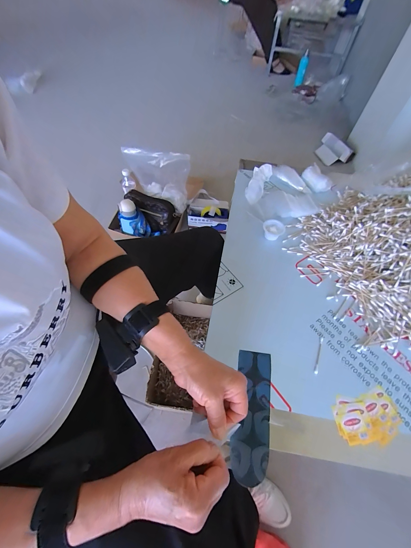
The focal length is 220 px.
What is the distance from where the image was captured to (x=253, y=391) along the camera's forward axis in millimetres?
365

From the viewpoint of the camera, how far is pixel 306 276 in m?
0.505

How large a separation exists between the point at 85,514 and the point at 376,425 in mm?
418

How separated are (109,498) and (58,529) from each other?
0.136 ft

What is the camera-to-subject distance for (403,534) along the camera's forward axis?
1.831ft

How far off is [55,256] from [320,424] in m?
0.433

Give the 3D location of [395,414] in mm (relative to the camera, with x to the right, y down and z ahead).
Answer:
(321, 237, 346)

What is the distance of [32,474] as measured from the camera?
8.77 inches

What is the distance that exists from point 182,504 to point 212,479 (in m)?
0.036

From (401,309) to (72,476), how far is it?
59.3cm

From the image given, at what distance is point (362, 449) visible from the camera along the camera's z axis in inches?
12.48

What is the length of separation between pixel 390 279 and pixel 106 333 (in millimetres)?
566

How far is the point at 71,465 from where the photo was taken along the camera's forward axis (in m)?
0.230

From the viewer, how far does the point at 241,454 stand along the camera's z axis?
1.035ft

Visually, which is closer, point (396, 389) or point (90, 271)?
point (90, 271)

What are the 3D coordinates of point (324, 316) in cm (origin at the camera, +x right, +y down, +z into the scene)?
(24.6, 9.1, 44.8)

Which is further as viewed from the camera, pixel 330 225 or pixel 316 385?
pixel 330 225

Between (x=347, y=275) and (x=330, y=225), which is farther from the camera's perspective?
(x=330, y=225)

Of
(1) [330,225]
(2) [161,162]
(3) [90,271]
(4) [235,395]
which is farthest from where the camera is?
(2) [161,162]

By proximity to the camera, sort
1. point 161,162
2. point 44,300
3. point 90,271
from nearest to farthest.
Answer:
point 44,300, point 90,271, point 161,162

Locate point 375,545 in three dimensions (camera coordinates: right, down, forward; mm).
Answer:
(478, 763, 547)

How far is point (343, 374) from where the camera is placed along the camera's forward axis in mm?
383

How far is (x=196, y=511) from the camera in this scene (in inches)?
7.37
